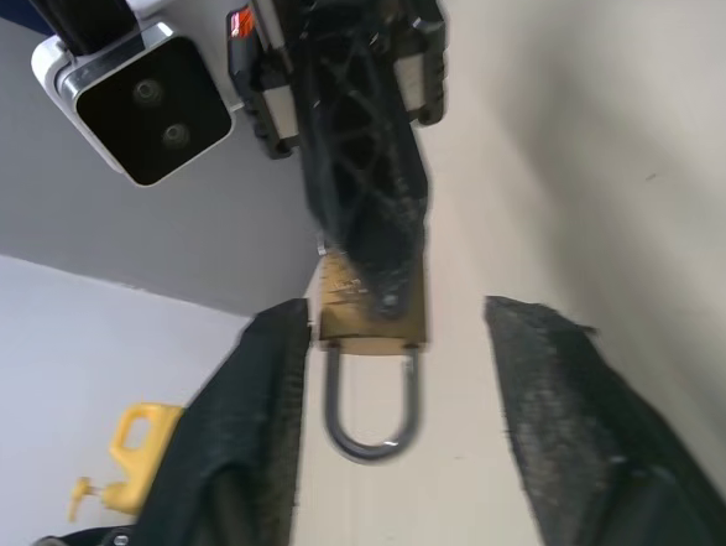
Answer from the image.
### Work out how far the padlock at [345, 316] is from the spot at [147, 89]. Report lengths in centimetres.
The estimated distance from the spot at [147, 89] to the padlock at [345, 316] is 9.7 centimetres.

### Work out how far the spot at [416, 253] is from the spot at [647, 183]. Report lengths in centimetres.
The estimated distance from the spot at [647, 183] to the spot at [416, 253] is 12.3 centimetres.

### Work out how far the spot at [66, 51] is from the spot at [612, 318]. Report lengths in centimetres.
The estimated distance from the spot at [612, 318] to the spot at [66, 51] is 19.6 centimetres.

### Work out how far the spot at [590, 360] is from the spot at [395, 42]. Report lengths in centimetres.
The estimated distance from the spot at [395, 42] to the spot at [590, 360] is 9.1 centimetres.

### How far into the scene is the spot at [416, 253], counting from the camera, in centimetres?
Along the camera's viewing axis, the spot at [416, 253] is 10.0 centimetres out.

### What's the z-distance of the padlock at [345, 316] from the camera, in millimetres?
The estimated depth of the padlock at [345, 316] from the camera is 99 millimetres.

